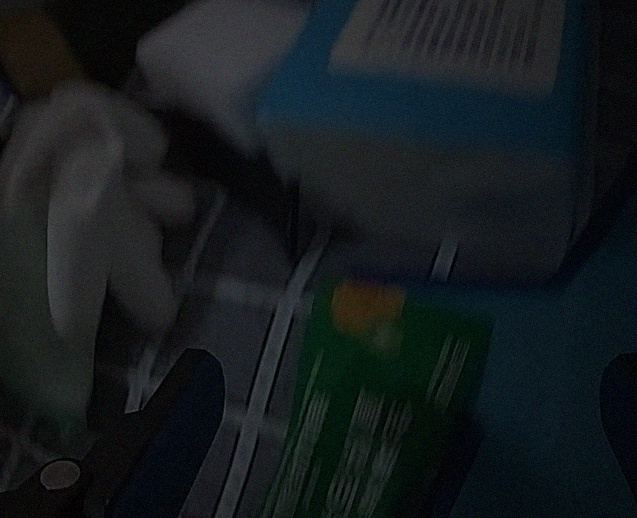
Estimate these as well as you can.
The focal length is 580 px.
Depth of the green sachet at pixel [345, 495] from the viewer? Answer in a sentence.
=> From the lens, the green sachet at pixel [345, 495] is about 0.147 m away.
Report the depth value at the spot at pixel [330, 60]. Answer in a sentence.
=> From the viewpoint of this photo, the spot at pixel [330, 60] is 0.161 m away.
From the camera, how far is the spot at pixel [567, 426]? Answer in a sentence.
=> The spot at pixel [567, 426] lies at roughly 0.145 m from the camera.
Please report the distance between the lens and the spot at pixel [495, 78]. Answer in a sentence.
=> The camera is separated from the spot at pixel [495, 78] by 0.143 m.
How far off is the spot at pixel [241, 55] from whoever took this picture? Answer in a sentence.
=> The estimated depth of the spot at pixel [241, 55] from the camera is 0.193 m.
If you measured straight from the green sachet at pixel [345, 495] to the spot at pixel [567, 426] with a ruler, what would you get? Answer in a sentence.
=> As the crow flies, the green sachet at pixel [345, 495] to the spot at pixel [567, 426] is 0.064 m.
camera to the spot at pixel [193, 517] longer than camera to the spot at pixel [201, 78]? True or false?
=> false
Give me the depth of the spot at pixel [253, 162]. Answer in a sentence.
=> The camera is separated from the spot at pixel [253, 162] by 0.202 m.
